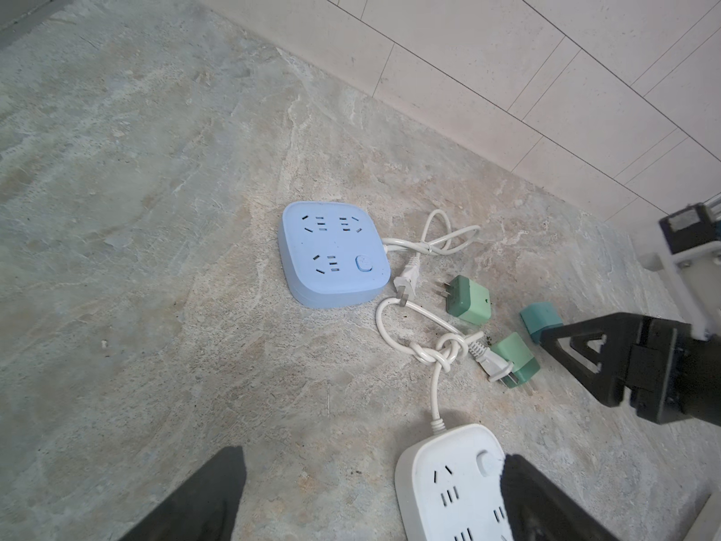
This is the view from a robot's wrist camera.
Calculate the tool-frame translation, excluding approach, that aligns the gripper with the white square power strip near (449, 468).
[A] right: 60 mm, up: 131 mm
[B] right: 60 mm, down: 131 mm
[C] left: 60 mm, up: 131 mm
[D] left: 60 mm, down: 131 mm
[B]
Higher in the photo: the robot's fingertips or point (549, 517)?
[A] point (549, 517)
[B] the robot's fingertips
[B]
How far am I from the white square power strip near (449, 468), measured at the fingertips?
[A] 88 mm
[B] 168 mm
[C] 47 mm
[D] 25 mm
[B]
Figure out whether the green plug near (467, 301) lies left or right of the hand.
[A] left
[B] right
[B]
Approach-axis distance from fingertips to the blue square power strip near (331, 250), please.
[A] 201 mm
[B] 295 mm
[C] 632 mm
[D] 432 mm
[A]
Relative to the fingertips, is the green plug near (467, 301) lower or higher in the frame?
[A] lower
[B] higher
[B]
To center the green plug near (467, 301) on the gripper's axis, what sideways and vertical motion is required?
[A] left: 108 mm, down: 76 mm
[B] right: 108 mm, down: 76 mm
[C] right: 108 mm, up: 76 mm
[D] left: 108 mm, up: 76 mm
[B]
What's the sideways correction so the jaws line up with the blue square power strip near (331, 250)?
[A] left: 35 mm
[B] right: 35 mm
[A]
